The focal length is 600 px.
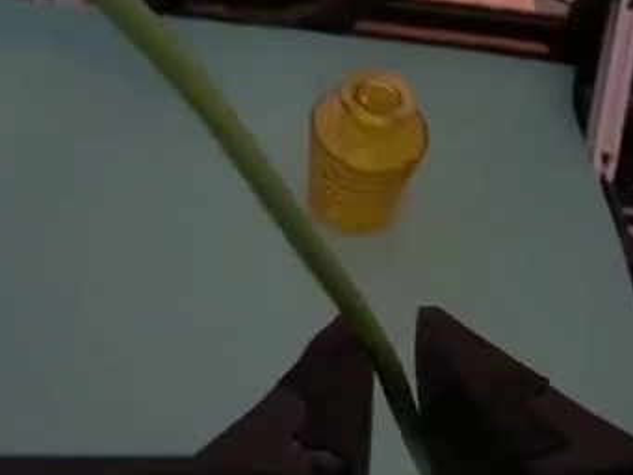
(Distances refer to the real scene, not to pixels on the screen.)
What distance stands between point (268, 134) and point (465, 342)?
357 mm

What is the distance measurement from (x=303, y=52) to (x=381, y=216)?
165 mm

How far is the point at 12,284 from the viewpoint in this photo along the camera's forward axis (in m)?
0.351

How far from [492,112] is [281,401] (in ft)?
1.460

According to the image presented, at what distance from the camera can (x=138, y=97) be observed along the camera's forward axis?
43.2 cm

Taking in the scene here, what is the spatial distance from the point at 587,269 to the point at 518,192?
7.4 cm

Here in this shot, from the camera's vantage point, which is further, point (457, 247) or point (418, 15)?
point (418, 15)

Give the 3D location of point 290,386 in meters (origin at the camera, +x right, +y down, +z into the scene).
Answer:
(-0.003, 0.018, 0.074)

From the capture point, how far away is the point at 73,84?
431 millimetres

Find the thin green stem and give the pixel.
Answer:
[351, 295]

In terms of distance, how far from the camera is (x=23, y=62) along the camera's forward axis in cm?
43.5

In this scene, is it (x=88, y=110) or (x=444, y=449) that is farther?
(x=88, y=110)

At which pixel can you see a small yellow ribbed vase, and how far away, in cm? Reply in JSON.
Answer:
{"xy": [366, 154], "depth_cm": 34.8}

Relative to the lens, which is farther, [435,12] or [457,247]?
[435,12]

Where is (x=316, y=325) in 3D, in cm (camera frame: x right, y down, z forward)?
(0.1, 5.3, 36.2)

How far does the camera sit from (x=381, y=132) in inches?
13.46

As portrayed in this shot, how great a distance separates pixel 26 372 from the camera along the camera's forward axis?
32.7 centimetres

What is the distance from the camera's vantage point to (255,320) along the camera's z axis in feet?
1.175

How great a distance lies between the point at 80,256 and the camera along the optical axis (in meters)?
0.365
